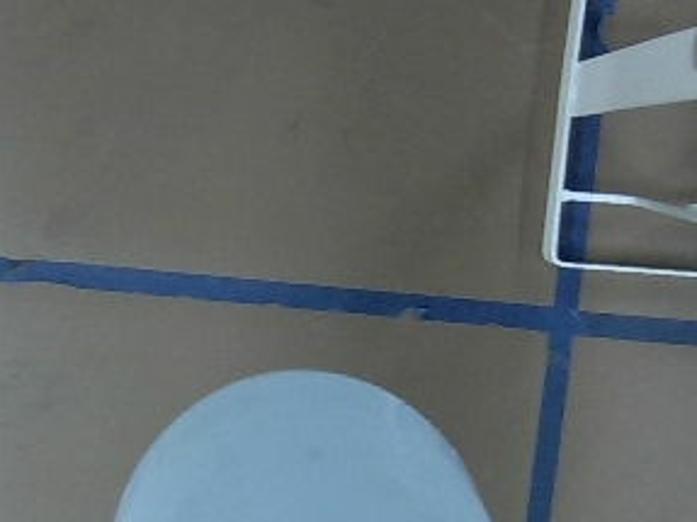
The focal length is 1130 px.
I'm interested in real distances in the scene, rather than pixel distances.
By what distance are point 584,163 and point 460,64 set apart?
2.44 inches

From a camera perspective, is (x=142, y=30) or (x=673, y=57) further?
(x=142, y=30)

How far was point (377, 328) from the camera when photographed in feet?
1.495

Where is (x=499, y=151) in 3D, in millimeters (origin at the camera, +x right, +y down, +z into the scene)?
(58, -42, 454)

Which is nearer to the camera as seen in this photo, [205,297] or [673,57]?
[673,57]

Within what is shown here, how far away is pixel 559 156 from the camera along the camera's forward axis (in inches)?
17.56

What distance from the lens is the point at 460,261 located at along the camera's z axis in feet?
1.496

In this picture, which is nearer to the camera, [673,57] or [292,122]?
[673,57]

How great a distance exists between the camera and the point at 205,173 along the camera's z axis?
44.5 centimetres

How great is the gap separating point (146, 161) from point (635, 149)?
190 mm

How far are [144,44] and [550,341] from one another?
0.651ft

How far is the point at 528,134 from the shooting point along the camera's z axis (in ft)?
1.489

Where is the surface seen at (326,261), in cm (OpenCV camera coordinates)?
(-0.9, 0.0, 45.2)

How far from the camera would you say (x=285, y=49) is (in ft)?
1.458

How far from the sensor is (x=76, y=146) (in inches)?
17.35

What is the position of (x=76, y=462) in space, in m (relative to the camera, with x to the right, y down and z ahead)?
(-0.111, 0.082, 0.450)

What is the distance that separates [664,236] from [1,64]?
268mm

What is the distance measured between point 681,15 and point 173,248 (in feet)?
0.702

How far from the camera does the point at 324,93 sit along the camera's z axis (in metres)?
0.447

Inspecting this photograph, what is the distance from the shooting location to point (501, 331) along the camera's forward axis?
18.09 inches

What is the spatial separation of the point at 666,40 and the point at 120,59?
0.672 feet
